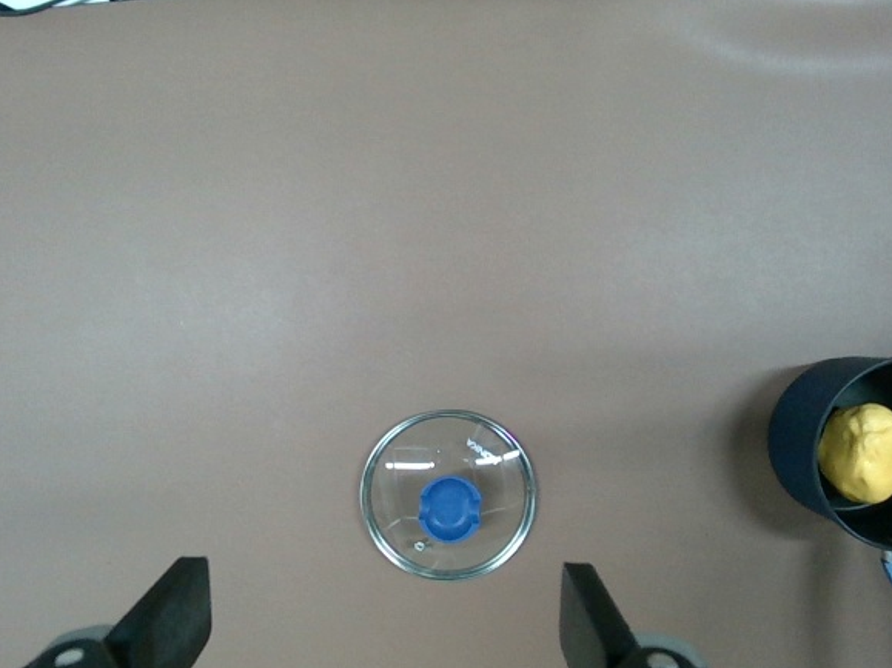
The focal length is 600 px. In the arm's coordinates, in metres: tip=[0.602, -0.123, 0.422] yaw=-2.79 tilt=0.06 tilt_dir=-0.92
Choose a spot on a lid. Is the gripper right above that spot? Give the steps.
Lid: at (447, 484)
Spot straight below the gripper: (422, 422)
Error right in the image ≈ 0.023 m
Error up in the image ≈ -0.051 m
Image right, in the arm's axes = (cos(yaw), sin(yaw)) = (cos(-2.79), sin(-2.79)) = (-0.939, -0.344)
Image up, in the arm's axes = (-sin(yaw), cos(yaw)) = (0.344, -0.939)
Move = error right × image right + error up × image up = 0.023 × (-0.939, -0.344) + (-0.051) × (0.344, -0.939) = (-0.039, 0.040) m
Target = tip + move = (0.602, -0.123) + (-0.039, 0.040) = (0.563, -0.083) m
Distance to move = √((-0.039)² + 0.040²) = 0.056 m
Lined up (within 0.02 m)? 0.056 ≥ 0.02, so no
